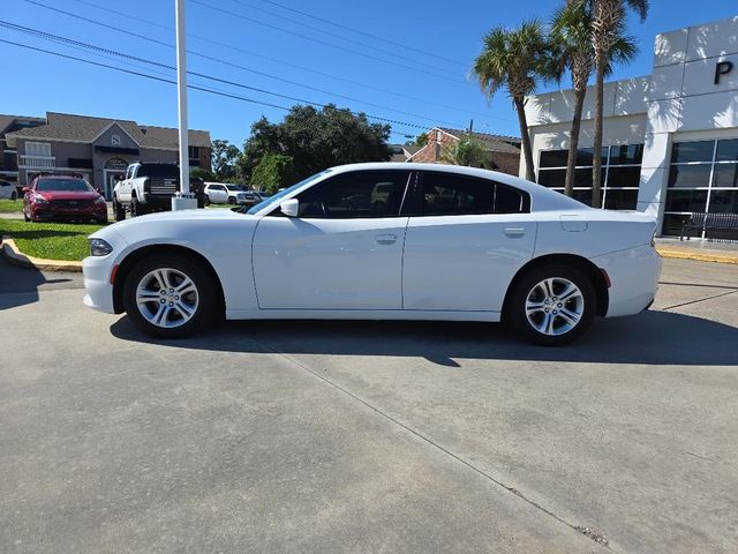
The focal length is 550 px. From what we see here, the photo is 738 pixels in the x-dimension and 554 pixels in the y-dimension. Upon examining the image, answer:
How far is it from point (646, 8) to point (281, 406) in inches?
719

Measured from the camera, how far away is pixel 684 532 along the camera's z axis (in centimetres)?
234

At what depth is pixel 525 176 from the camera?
74.0ft

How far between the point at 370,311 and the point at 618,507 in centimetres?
268

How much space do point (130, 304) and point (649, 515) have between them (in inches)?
164

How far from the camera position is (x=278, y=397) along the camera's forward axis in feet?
11.9

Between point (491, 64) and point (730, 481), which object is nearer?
point (730, 481)

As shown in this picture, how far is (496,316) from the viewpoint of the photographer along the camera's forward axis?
489 centimetres

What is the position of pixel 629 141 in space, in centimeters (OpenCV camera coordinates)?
(920, -479, 1939)

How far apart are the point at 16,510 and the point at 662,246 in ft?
53.5

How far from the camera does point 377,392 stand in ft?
12.4

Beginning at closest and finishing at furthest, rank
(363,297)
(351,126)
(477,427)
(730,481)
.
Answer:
(730,481)
(477,427)
(363,297)
(351,126)

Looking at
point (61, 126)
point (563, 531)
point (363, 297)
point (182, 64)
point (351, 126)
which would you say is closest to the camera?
point (563, 531)

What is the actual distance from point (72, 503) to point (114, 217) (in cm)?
2001

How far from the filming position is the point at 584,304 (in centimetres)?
487

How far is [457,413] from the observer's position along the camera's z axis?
11.4ft

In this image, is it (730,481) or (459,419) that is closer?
(730,481)

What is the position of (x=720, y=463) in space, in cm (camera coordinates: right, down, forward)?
(188, 100, 293)

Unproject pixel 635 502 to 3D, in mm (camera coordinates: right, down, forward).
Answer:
(1241, 1048, 2549)

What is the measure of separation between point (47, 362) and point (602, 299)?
15.4ft

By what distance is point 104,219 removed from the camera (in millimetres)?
16344

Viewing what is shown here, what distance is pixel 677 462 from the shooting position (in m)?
2.93

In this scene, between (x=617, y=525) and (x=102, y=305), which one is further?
(x=102, y=305)
